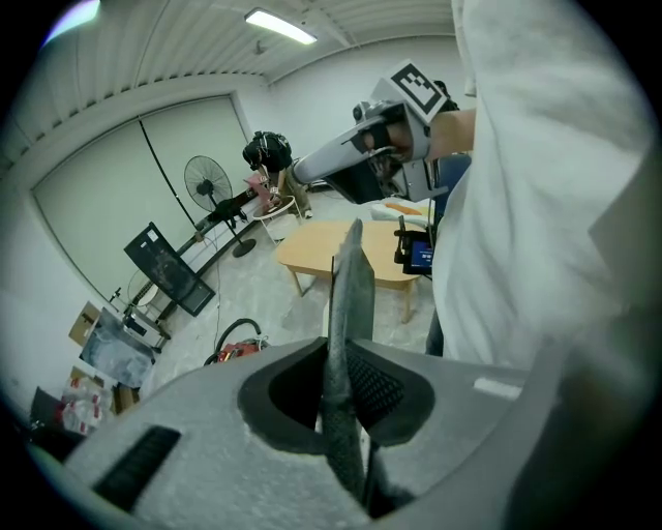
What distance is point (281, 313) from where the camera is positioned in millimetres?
1238

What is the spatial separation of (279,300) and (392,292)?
953 millimetres

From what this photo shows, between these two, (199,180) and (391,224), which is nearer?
(391,224)

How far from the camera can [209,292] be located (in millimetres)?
1576

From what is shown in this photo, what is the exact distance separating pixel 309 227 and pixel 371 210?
2.086 ft

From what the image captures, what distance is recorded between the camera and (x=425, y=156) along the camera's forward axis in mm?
140

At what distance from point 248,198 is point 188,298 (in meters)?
2.256

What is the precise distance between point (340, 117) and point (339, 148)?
11.528 feet

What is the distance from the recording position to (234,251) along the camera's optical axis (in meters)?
2.238

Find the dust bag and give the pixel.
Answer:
(350, 280)

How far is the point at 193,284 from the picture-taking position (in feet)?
4.628

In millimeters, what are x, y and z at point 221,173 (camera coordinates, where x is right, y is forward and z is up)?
(-1456, 1674, 1165)

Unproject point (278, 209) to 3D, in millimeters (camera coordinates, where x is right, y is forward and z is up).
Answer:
(-649, 1835, 634)

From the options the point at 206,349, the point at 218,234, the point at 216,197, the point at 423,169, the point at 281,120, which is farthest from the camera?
the point at 281,120

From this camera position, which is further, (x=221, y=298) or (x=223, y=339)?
(x=221, y=298)

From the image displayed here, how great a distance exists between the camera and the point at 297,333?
107.4cm

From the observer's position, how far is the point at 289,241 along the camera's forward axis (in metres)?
1.113

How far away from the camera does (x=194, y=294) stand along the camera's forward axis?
1.426m
